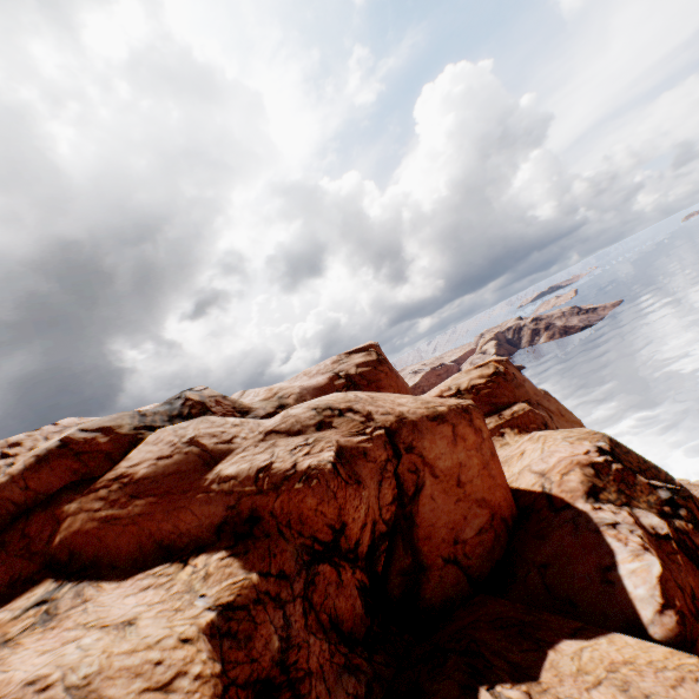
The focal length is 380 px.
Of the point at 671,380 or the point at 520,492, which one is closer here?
the point at 520,492

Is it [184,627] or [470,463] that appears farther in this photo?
[470,463]

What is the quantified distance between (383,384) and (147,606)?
67.1 feet

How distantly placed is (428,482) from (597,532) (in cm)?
838

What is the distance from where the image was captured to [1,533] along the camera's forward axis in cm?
1649

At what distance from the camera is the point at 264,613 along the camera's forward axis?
13071 millimetres

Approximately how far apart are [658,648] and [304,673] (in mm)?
12199

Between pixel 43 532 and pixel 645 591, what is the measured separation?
2509 cm

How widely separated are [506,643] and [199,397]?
66.0ft

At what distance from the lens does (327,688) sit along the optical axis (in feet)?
40.2

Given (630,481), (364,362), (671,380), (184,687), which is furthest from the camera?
(671,380)

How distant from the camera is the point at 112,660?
9.74m

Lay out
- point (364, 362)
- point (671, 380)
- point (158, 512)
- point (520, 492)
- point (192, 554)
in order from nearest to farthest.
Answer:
point (192, 554), point (158, 512), point (520, 492), point (364, 362), point (671, 380)

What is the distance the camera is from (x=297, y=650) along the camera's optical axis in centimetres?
1269

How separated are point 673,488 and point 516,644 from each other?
14.0 meters

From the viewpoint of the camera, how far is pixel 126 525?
1606cm

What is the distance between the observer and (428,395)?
42.5 meters

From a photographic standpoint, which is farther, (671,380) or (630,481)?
(671,380)

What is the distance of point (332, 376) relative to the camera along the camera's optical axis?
28.9m

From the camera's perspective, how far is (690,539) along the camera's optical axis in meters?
18.0

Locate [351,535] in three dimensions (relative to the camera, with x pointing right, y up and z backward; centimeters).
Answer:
(11, -809, -1625)

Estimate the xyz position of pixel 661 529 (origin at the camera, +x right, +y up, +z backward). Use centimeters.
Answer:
(1512, -881, -1803)

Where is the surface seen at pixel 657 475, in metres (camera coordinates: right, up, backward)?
(19.65, -8.16, -23.79)
